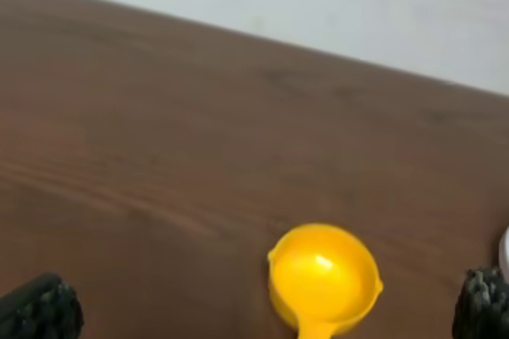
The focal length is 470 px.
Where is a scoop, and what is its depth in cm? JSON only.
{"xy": [327, 287], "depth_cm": 29.5}
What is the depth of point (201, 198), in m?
0.35
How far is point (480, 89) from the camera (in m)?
0.61
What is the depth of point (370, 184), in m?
0.40
